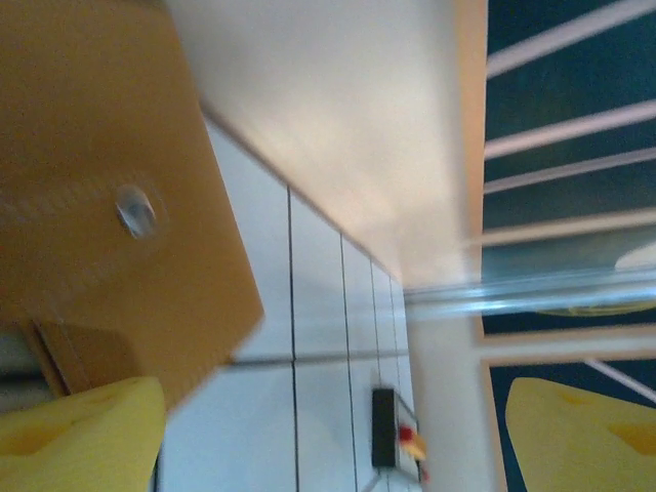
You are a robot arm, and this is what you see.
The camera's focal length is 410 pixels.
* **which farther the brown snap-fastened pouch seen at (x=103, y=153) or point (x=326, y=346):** point (x=326, y=346)
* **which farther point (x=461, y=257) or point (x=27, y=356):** point (x=461, y=257)
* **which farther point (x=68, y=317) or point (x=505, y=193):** point (x=505, y=193)
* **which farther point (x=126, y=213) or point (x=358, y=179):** point (x=358, y=179)
